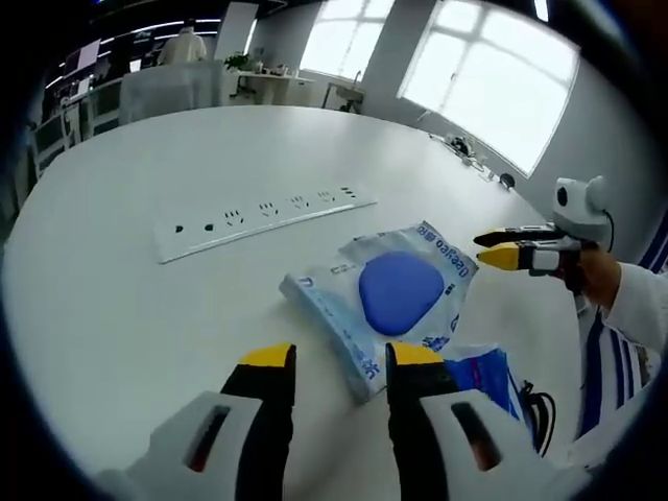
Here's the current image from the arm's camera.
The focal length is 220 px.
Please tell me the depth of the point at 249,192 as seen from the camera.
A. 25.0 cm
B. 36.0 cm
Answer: A
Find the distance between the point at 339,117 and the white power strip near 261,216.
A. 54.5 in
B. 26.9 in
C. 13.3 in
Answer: B
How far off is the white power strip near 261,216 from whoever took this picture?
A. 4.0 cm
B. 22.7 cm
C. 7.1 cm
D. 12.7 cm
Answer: B
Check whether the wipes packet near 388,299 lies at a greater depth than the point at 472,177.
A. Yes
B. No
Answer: B
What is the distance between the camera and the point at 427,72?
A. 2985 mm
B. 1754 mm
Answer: B
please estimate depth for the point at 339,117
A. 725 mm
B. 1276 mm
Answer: A
